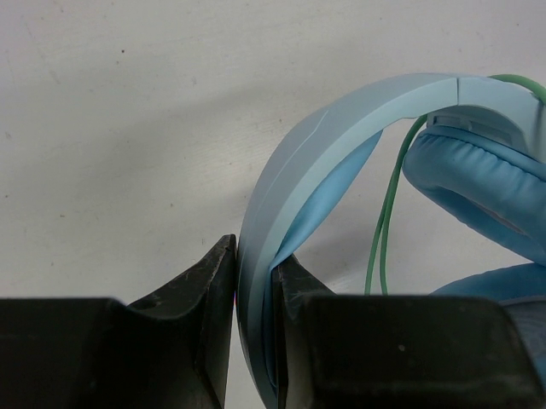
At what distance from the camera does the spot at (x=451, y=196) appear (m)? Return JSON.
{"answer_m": 0.162}
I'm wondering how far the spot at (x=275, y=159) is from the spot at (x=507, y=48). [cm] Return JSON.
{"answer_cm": 39.8}
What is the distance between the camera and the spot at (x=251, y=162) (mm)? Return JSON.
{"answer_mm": 324}
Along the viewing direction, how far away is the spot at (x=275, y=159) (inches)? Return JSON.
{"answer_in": 5.2}
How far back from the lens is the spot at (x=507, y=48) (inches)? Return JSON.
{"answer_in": 14.8}
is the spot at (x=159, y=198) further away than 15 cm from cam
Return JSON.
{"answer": true}
